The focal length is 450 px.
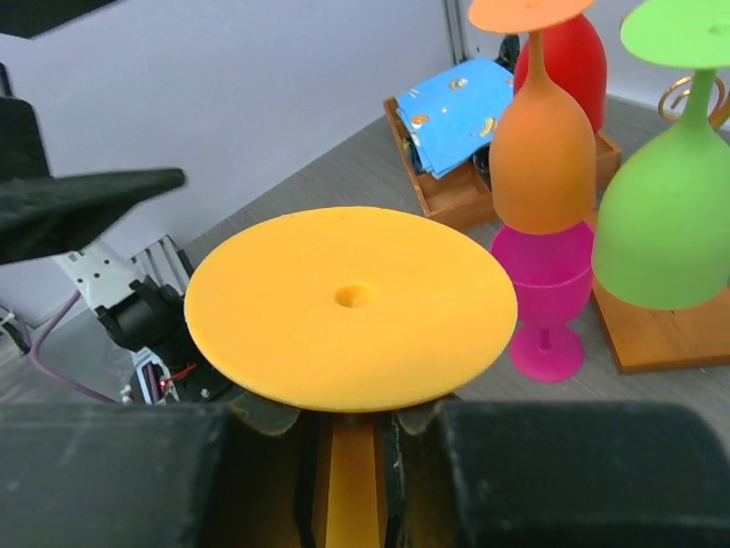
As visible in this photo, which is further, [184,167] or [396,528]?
[184,167]

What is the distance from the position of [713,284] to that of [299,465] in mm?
310

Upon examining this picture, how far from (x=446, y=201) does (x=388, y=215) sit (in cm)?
56.2

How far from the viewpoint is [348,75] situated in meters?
0.867

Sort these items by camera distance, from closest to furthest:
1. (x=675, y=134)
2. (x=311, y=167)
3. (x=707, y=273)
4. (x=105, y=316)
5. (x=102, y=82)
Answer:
(x=675, y=134), (x=707, y=273), (x=105, y=316), (x=102, y=82), (x=311, y=167)

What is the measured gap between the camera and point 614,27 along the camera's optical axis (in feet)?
2.200

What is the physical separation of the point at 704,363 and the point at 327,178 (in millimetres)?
609

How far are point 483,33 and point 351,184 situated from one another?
1.453 feet

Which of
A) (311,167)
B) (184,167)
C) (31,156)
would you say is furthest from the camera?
(311,167)

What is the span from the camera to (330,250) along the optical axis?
0.365ft

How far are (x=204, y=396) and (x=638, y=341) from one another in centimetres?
49.9

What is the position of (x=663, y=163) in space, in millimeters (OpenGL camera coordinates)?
(167, 63, -243)

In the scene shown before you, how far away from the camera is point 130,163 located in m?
0.748

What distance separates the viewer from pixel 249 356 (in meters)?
0.083

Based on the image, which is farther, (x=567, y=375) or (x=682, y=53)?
(x=567, y=375)

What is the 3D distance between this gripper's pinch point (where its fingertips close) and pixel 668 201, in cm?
20.4

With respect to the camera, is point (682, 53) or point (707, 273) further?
point (707, 273)

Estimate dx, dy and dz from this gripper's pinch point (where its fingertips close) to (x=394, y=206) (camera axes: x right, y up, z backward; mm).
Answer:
(58, 133, -558)

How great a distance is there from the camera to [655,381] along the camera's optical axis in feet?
1.396

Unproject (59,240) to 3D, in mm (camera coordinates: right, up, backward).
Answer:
(-117, 15, -173)

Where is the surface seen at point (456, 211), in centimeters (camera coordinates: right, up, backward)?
(13.1, 9.0, -60.0)

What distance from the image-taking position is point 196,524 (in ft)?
0.109

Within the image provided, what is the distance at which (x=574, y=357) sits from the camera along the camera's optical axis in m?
0.461

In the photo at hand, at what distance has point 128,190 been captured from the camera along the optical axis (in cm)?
13.5

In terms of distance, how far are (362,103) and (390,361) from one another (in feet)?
2.987

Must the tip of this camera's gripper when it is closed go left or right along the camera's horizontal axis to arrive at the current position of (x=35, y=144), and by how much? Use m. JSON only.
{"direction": "left", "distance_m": 0.127}

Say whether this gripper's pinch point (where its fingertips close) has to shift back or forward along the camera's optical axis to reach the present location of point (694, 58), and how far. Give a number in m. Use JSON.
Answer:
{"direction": "forward", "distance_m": 0.033}
